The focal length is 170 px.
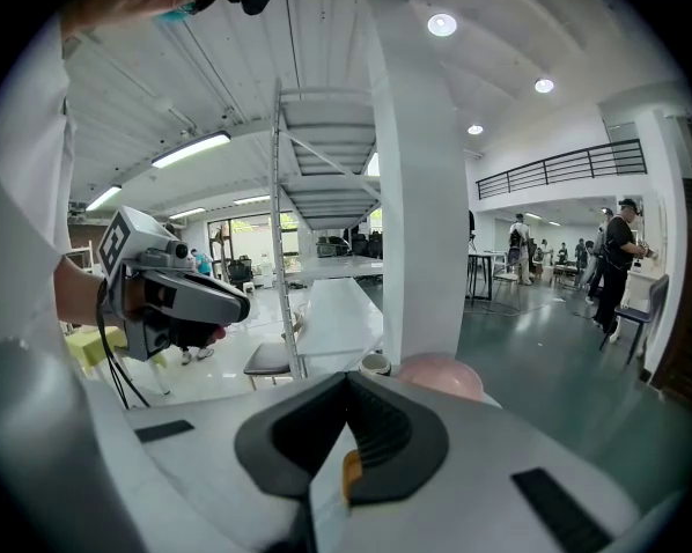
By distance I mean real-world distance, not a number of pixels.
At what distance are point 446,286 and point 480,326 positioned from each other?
71.17 inches

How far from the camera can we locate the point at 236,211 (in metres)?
4.289

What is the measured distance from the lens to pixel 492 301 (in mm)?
2343

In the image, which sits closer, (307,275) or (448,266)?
(448,266)

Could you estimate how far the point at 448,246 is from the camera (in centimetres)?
52.3

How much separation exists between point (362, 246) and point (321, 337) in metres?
3.063

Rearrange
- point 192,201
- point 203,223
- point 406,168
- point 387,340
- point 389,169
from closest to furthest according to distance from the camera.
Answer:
point 406,168 < point 389,169 < point 387,340 < point 192,201 < point 203,223

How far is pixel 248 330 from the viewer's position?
2334 mm

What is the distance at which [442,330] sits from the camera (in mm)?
577

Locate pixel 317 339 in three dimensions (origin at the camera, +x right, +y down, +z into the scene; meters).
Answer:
(-0.169, 0.374, 0.991)

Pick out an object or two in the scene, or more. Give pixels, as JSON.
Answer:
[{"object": "yellow container", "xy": [351, 472]}]

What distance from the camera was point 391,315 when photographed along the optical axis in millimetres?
652

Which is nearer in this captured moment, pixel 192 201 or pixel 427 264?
pixel 427 264

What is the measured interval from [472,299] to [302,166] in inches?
115.29

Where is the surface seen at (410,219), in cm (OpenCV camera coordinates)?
(19.3, -17.3, 49.7)

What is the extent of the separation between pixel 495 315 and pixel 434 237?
92.52 inches

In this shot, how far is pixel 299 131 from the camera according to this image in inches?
33.17

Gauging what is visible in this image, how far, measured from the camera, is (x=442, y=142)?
461 mm
